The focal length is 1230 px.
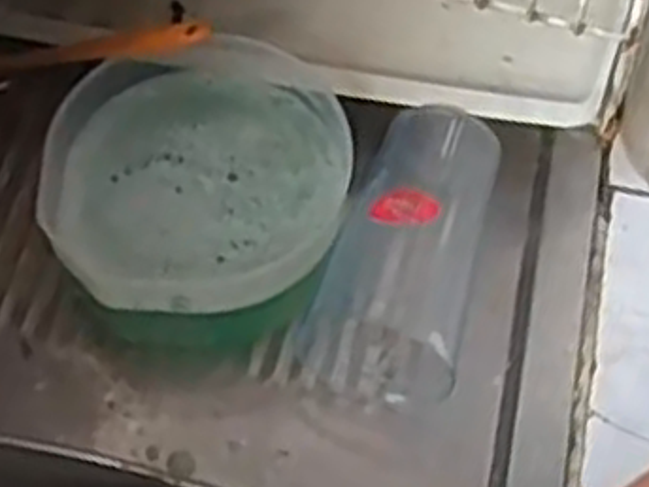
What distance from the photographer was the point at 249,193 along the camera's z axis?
1.990 ft

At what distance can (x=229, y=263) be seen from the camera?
0.584 m

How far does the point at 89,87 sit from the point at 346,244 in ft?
0.494

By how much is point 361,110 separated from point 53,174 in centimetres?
16.2

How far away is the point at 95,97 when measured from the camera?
2.037 ft

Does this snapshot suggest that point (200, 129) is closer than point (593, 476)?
No

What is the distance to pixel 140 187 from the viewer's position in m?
0.606

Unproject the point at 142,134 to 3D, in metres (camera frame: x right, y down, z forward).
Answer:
(-0.091, -0.054, 0.621)

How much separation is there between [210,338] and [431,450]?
4.83 inches

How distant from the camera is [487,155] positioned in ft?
2.039

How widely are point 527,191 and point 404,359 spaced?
0.394 feet

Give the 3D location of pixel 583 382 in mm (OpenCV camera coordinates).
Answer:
(125, 67, 591)

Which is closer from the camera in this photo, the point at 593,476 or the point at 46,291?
the point at 593,476

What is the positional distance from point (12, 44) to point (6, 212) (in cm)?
9.5

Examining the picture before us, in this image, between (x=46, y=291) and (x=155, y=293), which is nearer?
(x=155, y=293)

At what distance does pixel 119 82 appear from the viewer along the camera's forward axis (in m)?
0.628

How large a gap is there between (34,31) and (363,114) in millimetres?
188

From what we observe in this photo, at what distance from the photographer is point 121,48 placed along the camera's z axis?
1.972 feet

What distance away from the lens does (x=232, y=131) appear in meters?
0.625

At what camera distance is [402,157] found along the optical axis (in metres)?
0.641

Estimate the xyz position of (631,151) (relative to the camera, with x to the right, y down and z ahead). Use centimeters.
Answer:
(16.6, -5.0, 66.2)
